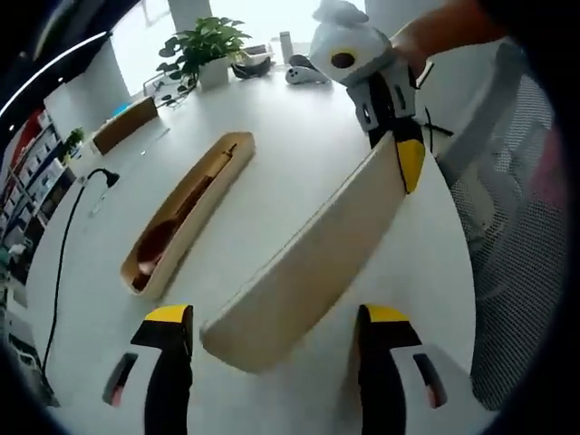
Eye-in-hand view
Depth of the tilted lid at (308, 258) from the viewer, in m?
Approximately 0.103m
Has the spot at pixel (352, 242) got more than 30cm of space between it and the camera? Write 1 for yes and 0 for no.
0
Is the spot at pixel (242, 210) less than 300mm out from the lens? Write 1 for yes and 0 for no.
1
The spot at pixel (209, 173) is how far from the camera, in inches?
Approximately 8.5in
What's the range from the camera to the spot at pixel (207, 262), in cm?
Approximately 16.0cm
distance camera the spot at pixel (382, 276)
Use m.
Approximately 0.132m
